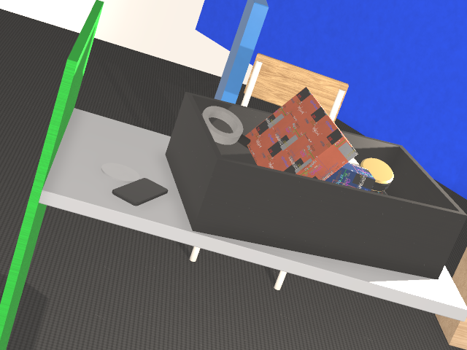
Query: the depth at the can located at column 379, row 173? Tell me briefly.
Result: 2.22 m or so.
Query: the depth at the phone located at column 139, row 192? Tell me briefly.
Result: 2.04 m or so.
Query: the depth at point column 318, row 142? Tell me briefly.
Result: 2.04 m or so.
Query: the depth at the box located at column 300, row 140? Tell me briefly.
Result: 2.09 m or so.
Query: the depth at point column 190, row 322? Tell me briefly.
Result: 3.51 m or so.
Query: the depth at point column 113, row 168? Tell me briefly.
Result: 2.12 m or so.
